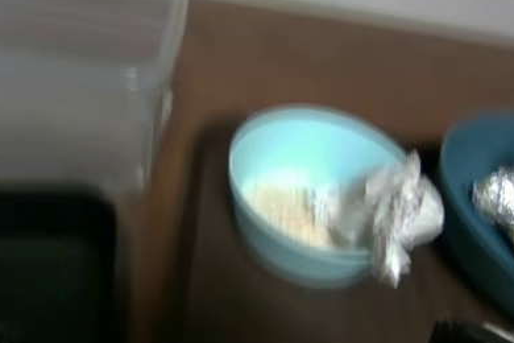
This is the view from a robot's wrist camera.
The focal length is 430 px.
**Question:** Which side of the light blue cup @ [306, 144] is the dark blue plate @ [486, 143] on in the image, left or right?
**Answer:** right

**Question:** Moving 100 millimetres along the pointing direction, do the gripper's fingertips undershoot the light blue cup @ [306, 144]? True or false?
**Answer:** true

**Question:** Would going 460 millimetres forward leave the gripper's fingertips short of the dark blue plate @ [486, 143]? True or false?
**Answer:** false

